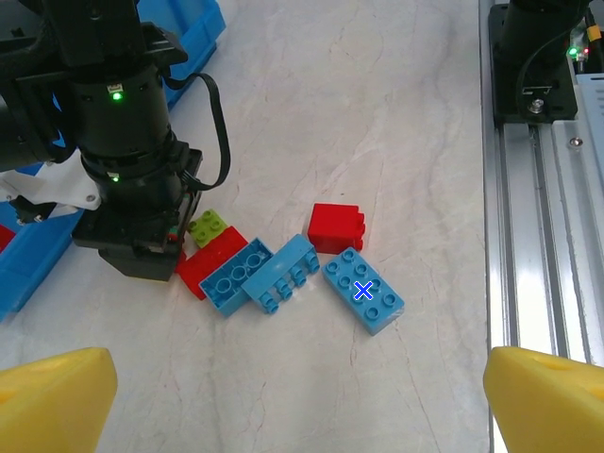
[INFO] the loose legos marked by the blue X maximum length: 6.6 cm
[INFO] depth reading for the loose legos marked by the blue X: 27.9 cm
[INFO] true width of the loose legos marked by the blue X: 3.2 cm
